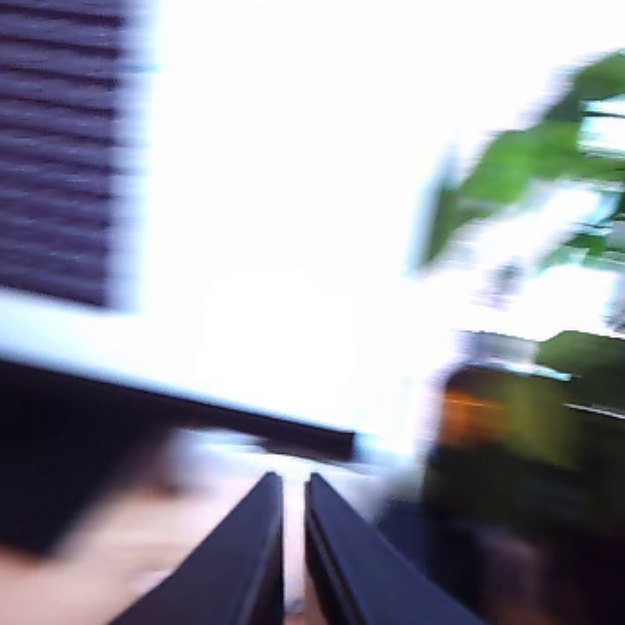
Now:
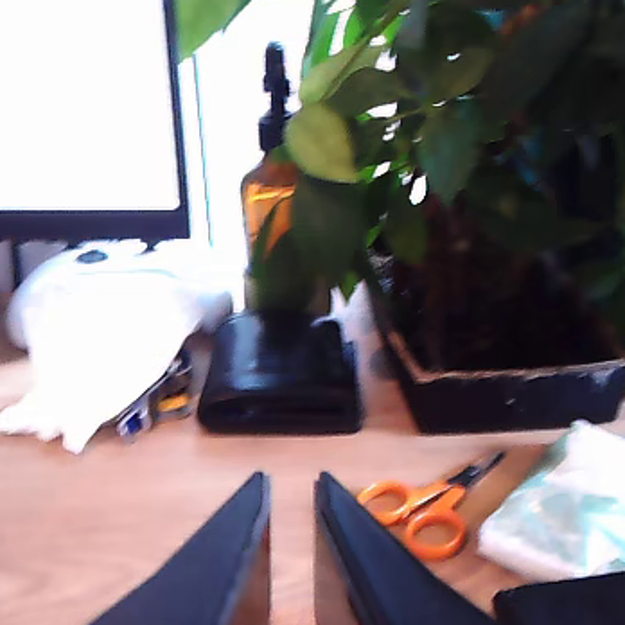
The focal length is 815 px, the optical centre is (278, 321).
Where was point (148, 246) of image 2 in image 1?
hidden
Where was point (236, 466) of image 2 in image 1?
out of view
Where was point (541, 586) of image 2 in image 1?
out of view
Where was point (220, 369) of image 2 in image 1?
hidden
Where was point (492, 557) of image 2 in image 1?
out of view
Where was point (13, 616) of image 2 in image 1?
out of view
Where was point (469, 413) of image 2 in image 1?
out of view
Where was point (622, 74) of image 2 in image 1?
out of view
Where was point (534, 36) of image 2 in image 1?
out of view
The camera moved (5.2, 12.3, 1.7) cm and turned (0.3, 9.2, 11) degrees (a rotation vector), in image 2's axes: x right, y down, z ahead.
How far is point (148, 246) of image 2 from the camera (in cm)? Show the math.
Match in image 1: hidden, so can't triangulate
Depth by eye ≈ 60.0 cm
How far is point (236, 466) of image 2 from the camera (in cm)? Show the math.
Match in image 1: out of view, so can't triangulate
Depth by eye ≈ 44.7 cm
